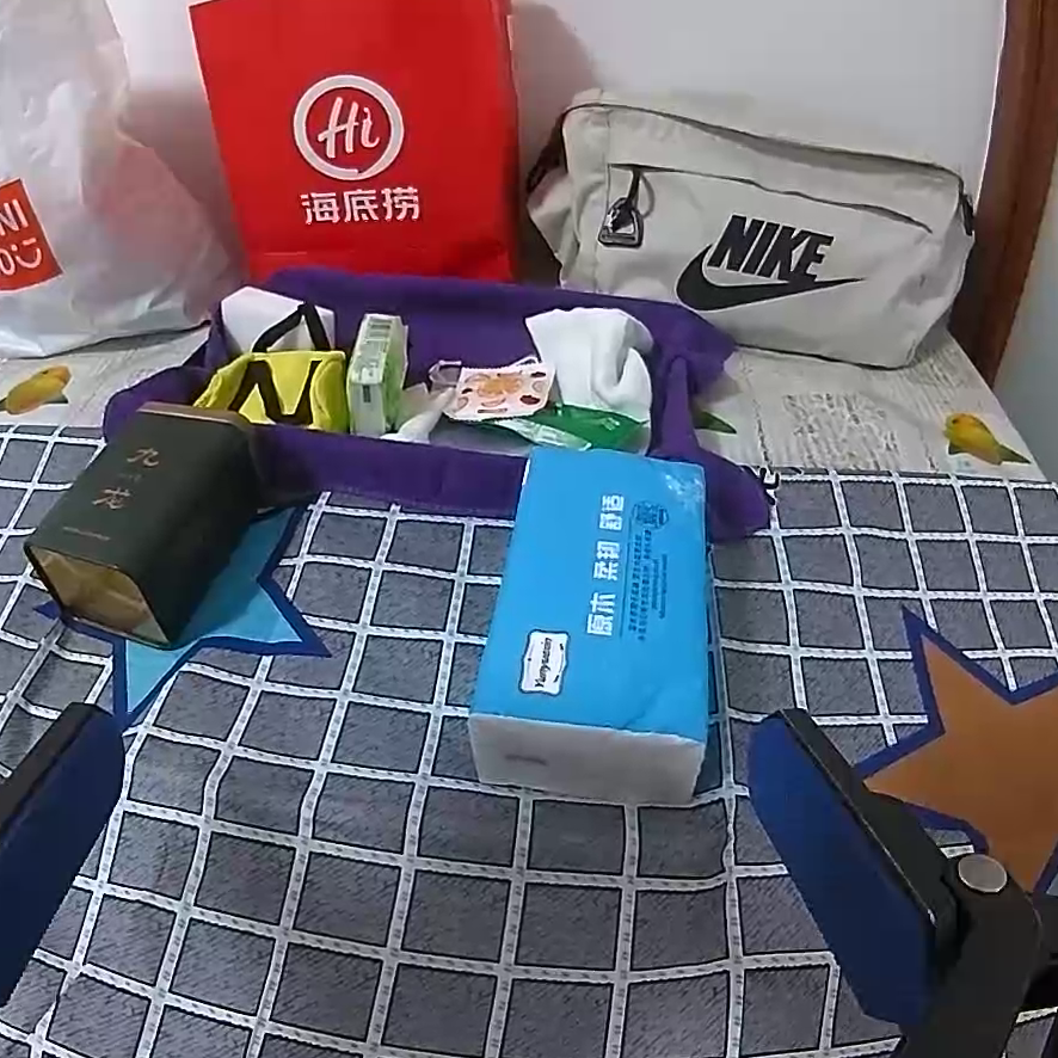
Question: To keep the part of the grey Nike bag seen at 803,245 in view, which half of the photo should you cover, the right or left?
Answer: Left

Question: For a close-range photo scan at the same distance, which of the grey Nike bag seen at 803,245 or the blue tissue pack would take fewer shots to cover completely?
Answer: The blue tissue pack

Question: Is the claim 'the grey Nike bag seen at 803,245 is not on the right side of the photo' correct?
Answer: No

Question: If the blue tissue pack and the grey Nike bag seen at 803,245 were each laid flat in a case, which would need the shorter case, the blue tissue pack or the grey Nike bag seen at 803,245?
Answer: The blue tissue pack

